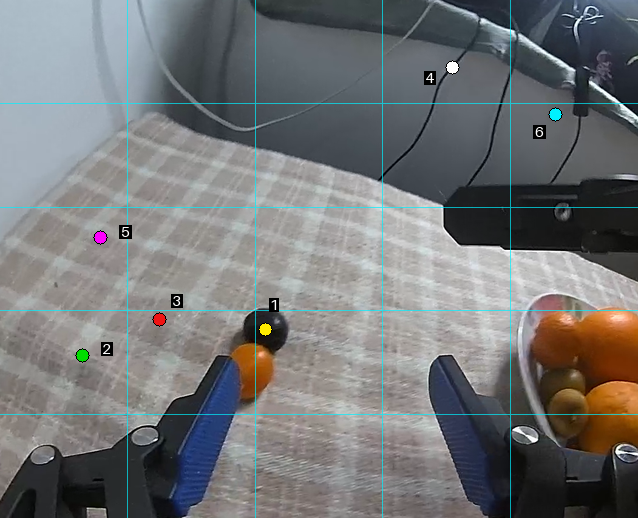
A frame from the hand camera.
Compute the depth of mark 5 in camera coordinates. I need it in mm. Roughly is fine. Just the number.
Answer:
227
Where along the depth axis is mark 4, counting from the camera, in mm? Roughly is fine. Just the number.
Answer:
396
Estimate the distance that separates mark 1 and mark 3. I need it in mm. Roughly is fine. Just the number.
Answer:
62
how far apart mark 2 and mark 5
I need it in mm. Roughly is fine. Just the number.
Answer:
95
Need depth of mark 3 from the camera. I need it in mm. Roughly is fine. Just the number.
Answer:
196
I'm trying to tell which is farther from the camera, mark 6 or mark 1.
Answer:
mark 6
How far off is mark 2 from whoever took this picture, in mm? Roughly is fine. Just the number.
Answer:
164
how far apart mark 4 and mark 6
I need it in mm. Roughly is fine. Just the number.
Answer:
157
